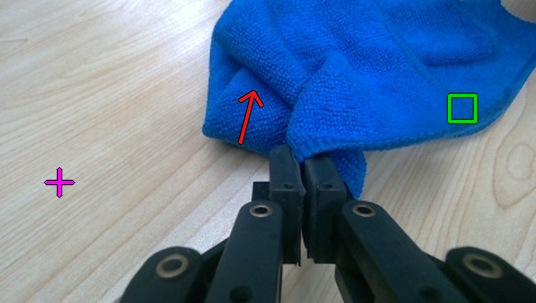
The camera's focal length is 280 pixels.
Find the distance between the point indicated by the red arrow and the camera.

I'd estimate 0.117 meters.

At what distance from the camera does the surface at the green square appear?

I'd say 0.141 meters.

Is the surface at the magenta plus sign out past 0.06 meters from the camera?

yes

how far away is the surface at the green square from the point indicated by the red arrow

Around 0.110 meters.

